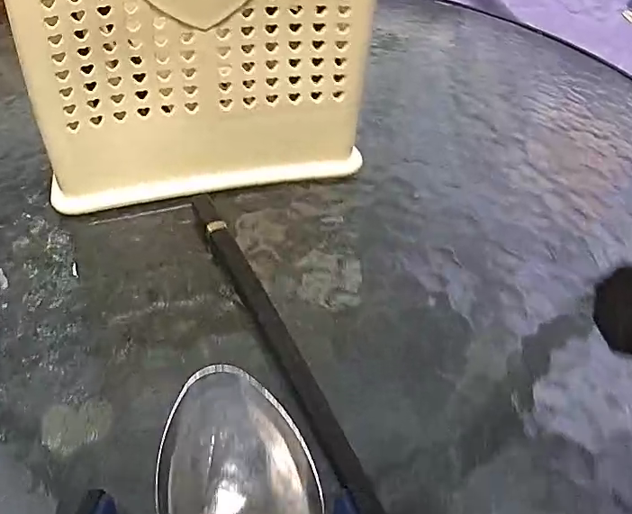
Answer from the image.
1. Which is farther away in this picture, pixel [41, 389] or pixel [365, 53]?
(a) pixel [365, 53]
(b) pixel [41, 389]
(a)
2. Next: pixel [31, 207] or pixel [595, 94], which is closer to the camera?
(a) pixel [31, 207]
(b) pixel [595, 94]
(a)
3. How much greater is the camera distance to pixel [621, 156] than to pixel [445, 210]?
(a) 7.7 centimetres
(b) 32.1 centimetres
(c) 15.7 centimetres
(a)
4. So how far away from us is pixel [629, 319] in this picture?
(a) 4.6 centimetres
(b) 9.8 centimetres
(b)
